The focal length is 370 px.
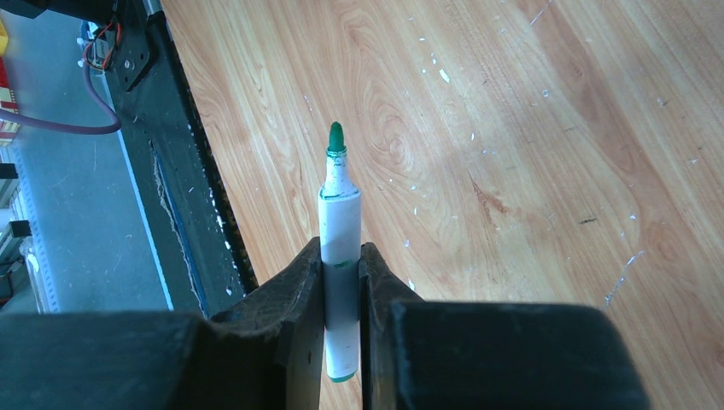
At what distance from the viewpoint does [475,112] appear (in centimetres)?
19.8

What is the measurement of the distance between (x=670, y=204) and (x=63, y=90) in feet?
2.192

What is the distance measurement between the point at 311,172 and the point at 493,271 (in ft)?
0.460

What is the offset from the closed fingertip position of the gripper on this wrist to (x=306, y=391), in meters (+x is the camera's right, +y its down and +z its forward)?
(-0.006, 0.027, -0.063)

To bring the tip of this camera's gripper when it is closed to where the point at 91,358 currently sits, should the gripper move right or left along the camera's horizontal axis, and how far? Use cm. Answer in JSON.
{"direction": "left", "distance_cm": 1.7}

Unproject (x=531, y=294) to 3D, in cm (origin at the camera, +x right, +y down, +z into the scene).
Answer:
(9.0, 4.7, 18.9)

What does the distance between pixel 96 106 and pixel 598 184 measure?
53.1cm

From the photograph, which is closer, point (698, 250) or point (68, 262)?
point (698, 250)

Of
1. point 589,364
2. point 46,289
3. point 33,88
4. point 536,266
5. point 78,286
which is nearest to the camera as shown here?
point 589,364

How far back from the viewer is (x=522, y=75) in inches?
7.21

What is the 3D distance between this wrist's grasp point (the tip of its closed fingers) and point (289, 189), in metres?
0.142

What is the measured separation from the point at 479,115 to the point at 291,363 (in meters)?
0.169

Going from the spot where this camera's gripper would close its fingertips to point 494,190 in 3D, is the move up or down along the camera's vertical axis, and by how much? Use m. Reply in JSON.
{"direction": "up", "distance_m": 0.025}

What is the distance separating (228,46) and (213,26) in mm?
28

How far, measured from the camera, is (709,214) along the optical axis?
0.149 meters

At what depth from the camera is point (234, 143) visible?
1.027 feet

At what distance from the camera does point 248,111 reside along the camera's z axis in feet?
0.983

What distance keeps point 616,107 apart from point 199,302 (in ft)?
1.180

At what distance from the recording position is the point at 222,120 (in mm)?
319

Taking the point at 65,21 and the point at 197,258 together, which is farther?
the point at 65,21

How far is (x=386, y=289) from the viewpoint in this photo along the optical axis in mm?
92

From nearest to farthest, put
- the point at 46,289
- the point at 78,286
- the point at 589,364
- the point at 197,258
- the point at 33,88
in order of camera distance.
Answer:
the point at 589,364 → the point at 197,258 → the point at 78,286 → the point at 33,88 → the point at 46,289

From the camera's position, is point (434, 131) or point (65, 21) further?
point (65, 21)

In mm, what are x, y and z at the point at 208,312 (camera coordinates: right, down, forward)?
(-145, 106, 353)

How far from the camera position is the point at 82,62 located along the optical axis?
449 mm

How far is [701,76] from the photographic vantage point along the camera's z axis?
0.481ft

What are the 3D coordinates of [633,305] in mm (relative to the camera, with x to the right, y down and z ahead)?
(125, 47, 165)
